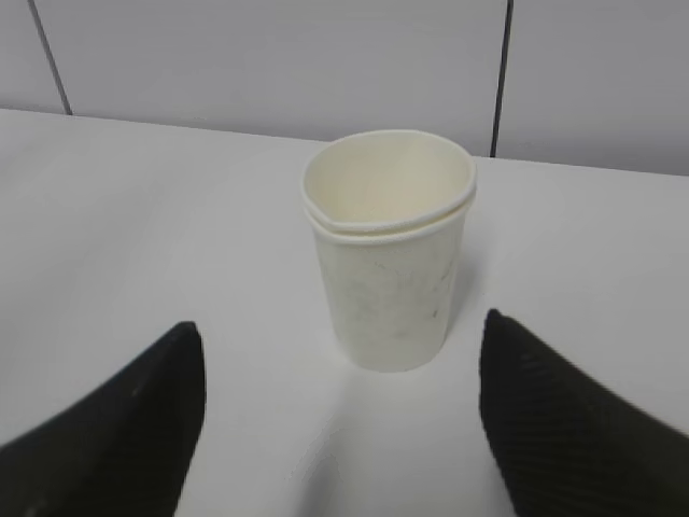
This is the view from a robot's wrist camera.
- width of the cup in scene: 6 centimeters
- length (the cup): 10 centimeters
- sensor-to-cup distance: 24 centimeters
